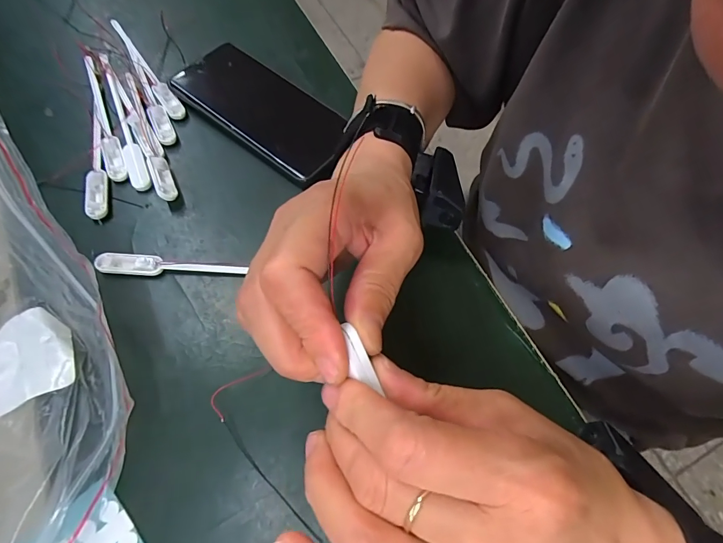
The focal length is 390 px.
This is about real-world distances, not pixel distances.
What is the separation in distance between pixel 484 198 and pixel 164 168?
10.11 inches

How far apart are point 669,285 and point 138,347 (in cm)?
32.4

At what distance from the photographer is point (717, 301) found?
19.6 cm

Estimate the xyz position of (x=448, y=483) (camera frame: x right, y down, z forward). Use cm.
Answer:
(2.5, 6.2, 11.3)

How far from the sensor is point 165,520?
21.6 cm

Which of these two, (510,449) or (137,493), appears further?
(137,493)

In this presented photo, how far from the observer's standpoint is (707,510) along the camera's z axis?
871 mm

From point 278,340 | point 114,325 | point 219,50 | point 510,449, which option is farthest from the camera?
point 219,50

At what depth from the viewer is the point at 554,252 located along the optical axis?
0.902 ft

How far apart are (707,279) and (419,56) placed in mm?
245

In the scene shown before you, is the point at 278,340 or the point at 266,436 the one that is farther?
the point at 266,436

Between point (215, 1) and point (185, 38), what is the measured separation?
2.04 inches

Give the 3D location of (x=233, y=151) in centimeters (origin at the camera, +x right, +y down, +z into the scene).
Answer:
(-10.7, -10.0, 32.6)

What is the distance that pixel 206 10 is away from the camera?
0.383 metres

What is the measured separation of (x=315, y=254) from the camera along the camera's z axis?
0.148 meters

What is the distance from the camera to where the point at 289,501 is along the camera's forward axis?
0.730 feet

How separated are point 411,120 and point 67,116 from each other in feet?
0.967

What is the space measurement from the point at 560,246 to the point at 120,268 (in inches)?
12.05

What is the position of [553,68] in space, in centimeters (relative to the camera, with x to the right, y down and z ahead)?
(11.5, -12.1, 23.3)

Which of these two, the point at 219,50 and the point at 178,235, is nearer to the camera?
the point at 178,235

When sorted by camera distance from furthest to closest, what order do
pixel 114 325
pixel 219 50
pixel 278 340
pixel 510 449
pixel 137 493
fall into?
pixel 219 50
pixel 114 325
pixel 137 493
pixel 278 340
pixel 510 449

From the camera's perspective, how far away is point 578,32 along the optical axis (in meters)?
0.211

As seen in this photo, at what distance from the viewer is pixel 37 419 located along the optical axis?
21.2 centimetres
